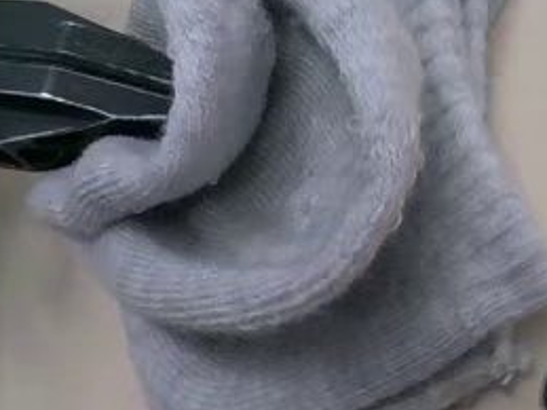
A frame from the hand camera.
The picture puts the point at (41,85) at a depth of 15.3 centimeters.
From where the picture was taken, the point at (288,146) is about 13.9 centimeters away.
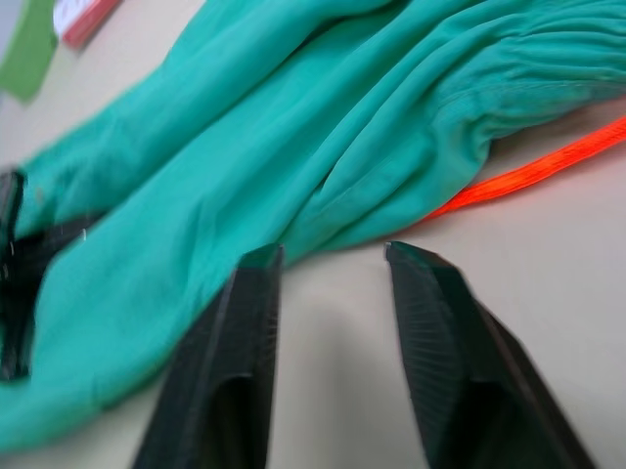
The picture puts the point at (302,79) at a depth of 14.3 centimeters.
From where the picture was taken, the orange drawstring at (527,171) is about 10.2 centimeters away.
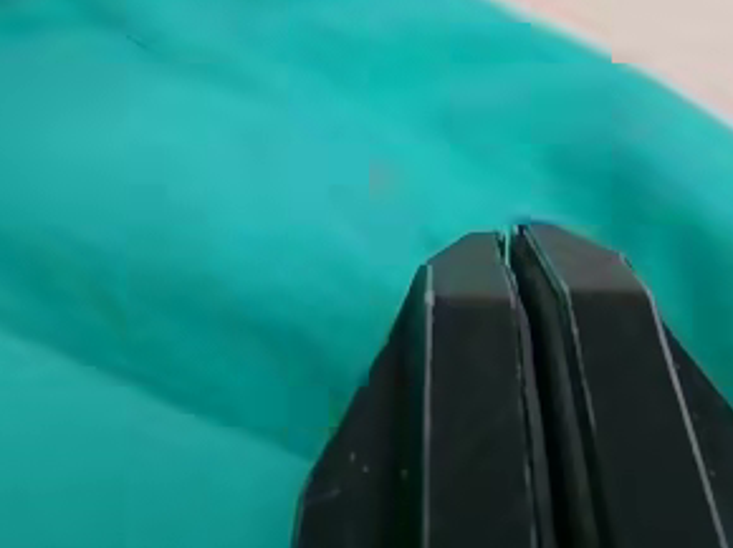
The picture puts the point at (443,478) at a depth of 6.1 centimeters.
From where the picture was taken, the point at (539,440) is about 6.4 centimeters away.
